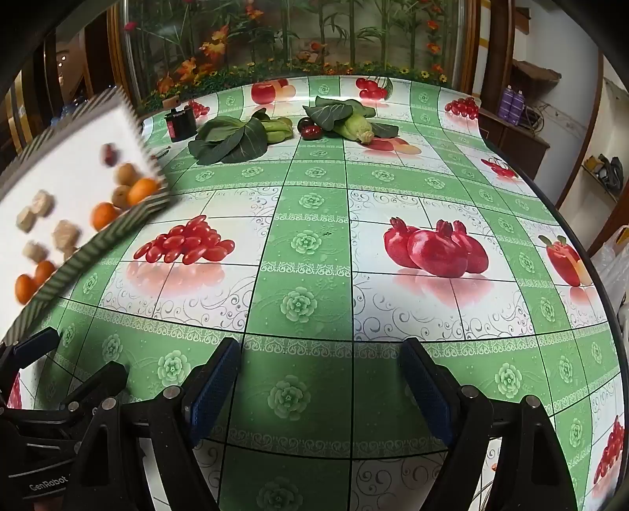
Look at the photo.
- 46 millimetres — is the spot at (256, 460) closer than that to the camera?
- No
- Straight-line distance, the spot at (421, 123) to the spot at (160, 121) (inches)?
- 22.7 inches
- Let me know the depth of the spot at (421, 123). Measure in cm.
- 35.3 centimetres.
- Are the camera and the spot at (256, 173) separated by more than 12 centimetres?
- Yes
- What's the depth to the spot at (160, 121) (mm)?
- Roughly 398 millimetres from the viewpoint.
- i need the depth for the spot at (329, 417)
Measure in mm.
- Around 99 millimetres.
